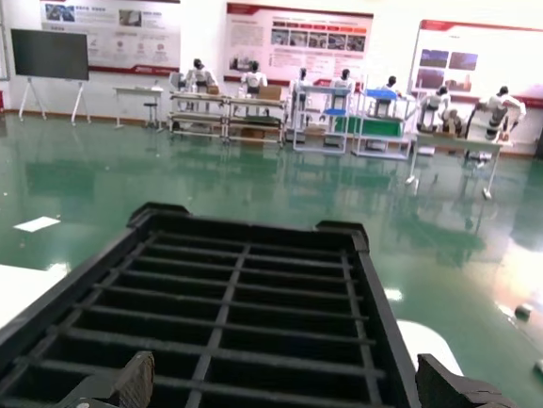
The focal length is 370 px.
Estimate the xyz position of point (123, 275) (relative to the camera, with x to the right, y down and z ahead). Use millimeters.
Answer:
(-177, 85, 435)

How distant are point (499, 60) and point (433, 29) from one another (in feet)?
3.663

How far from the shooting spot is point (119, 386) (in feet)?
0.379

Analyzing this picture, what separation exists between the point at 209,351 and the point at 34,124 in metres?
6.908

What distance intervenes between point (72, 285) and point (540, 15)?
7.196m

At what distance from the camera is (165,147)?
17.169 ft

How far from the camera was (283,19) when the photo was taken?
19.123ft

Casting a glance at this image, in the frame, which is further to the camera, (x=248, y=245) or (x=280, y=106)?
(x=280, y=106)

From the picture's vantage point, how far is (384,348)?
33.0 cm

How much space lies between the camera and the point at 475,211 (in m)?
3.865

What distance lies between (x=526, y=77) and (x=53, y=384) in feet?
23.356

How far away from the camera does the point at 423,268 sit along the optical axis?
2.570 m

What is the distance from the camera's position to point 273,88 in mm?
5842

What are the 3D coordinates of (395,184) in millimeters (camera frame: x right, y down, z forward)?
(1533, -245, 4594)

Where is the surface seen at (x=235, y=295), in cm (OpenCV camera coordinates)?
(-4.2, 10.5, 42.6)

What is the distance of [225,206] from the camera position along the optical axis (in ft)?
10.598

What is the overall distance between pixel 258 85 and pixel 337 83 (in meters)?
1.236

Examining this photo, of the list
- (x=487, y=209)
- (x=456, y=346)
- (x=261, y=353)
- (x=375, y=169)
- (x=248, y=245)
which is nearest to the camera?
(x=261, y=353)

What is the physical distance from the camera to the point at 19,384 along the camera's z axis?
278mm

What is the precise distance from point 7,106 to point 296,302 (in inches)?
299.54

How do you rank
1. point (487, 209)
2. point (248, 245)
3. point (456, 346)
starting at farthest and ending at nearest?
point (487, 209) → point (456, 346) → point (248, 245)

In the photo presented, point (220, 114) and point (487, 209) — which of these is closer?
point (487, 209)

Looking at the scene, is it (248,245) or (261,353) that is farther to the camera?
(248,245)
